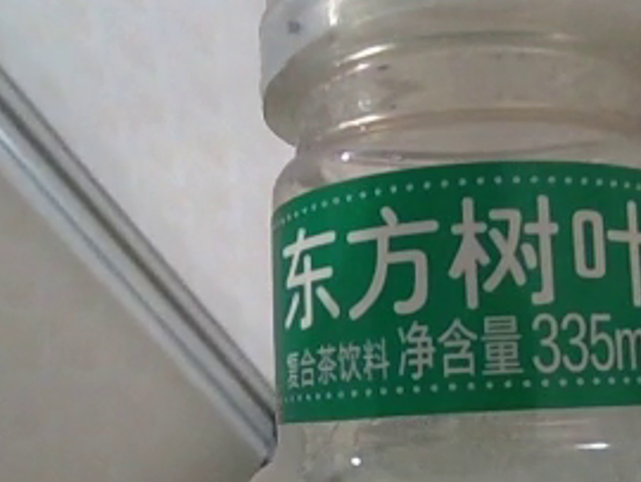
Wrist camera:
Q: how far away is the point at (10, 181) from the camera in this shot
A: From the lens, the point at (10, 181) is about 75 cm away.
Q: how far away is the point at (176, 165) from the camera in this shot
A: From the lens, the point at (176, 165) is about 66 cm away.
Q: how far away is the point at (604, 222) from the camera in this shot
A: From the lens, the point at (604, 222) is about 8 cm away.
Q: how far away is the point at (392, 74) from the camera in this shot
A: From the lens, the point at (392, 74) is about 8 cm away.
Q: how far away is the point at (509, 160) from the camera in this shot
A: From the lens, the point at (509, 160) is about 8 cm away.
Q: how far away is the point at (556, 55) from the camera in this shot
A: From the lens, the point at (556, 55) is about 8 cm away.
